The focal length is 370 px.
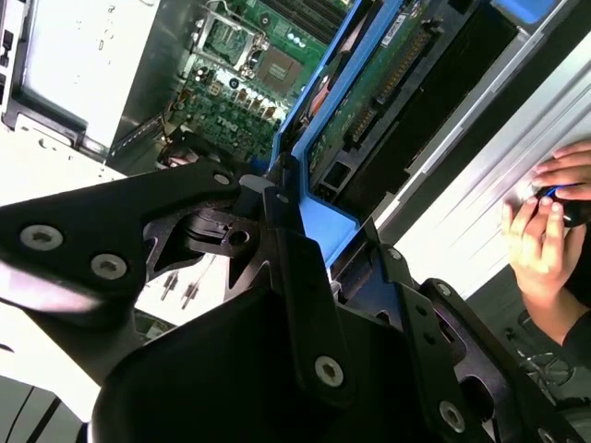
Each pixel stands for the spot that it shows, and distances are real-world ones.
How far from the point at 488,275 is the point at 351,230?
511 millimetres

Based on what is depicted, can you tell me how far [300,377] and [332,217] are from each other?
75 millimetres

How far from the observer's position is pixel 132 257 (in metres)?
0.07

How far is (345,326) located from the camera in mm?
86

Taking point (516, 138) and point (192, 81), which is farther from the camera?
point (516, 138)

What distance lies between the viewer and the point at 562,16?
0.24m

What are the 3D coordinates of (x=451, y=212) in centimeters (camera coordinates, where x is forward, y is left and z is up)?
(50.8, -21.8, 1.0)

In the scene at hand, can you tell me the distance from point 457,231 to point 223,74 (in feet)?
1.24

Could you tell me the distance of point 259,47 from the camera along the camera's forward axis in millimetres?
394

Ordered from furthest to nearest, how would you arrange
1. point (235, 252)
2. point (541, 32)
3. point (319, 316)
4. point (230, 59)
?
point (230, 59) > point (541, 32) > point (235, 252) > point (319, 316)

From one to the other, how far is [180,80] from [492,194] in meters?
0.42

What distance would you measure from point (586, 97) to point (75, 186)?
0.56 m

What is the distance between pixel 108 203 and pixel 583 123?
54.1 centimetres

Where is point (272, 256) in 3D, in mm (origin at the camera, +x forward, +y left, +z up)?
(93, 5, -9)

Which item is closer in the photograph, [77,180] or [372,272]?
[372,272]

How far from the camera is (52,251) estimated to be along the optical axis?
0.07 m

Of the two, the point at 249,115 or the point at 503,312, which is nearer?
the point at 249,115

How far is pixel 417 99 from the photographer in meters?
0.12

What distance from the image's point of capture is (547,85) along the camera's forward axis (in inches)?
16.47

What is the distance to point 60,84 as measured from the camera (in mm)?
288

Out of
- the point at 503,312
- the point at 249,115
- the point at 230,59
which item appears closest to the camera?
the point at 230,59

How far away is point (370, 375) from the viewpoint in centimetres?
7.7

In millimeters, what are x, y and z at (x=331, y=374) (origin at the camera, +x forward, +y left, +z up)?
(67, -7, -29)
